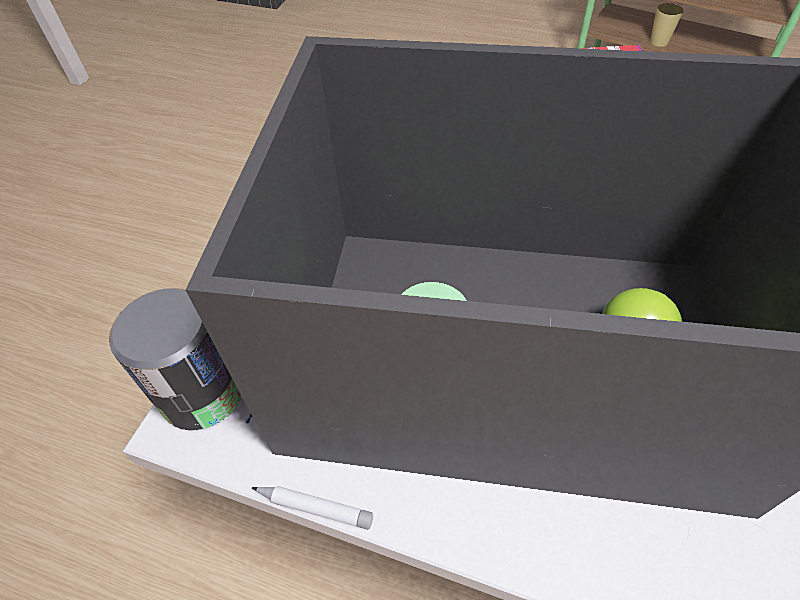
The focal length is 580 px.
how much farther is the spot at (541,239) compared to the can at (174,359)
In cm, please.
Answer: 17
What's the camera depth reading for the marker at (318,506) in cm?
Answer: 44
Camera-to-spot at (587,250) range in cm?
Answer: 59
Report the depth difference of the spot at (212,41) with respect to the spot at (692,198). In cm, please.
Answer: 169
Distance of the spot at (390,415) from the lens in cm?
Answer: 39
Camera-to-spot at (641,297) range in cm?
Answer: 48
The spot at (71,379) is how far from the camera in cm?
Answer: 131
